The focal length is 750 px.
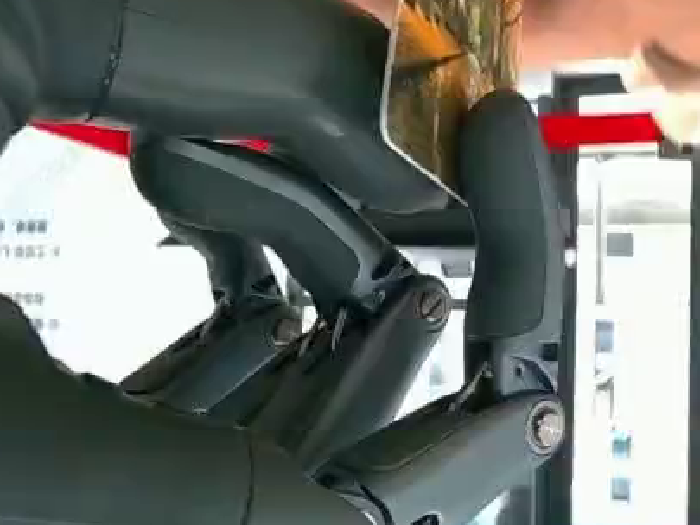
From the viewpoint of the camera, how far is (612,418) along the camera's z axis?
323.3 cm

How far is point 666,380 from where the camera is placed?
3157mm

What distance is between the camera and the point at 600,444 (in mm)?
3239

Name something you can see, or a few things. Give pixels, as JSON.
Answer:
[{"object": "card", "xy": [464, 4]}]

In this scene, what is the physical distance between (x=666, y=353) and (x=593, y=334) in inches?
13.33

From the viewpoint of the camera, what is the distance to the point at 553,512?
3.283 metres

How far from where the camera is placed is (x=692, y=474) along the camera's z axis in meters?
3.048

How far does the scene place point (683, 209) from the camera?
10.611 feet

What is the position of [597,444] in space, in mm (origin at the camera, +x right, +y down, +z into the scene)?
(1122, 831, 3245)

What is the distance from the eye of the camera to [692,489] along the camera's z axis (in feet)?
9.964

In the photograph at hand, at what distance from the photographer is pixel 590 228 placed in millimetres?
3401

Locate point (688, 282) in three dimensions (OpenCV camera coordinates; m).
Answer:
(1.532, 0.090, 3.176)
